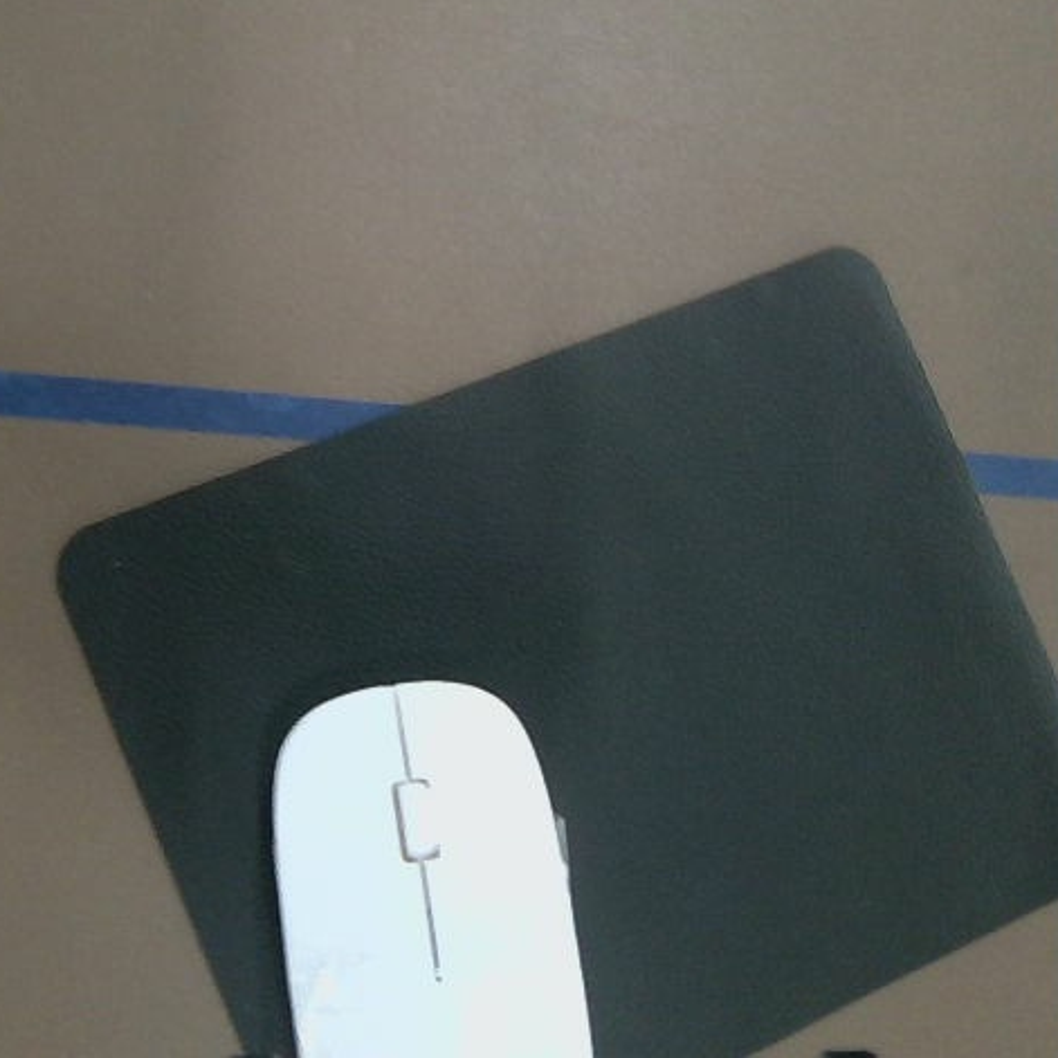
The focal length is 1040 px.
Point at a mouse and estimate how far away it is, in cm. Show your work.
Pixel: (418, 850)
Endpoints: (278, 896), (564, 861)
Size in the image = sqrt((564 - 278)^2 + (896 - 861)^2) = 288 px
Physical size ≈ 6.0 cm
Depth = focal length * physical size / size in the image = 1040 * 6.0 / 288 = 21.7 cm
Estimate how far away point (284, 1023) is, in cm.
22.3
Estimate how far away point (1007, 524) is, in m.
0.26
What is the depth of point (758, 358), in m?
0.25
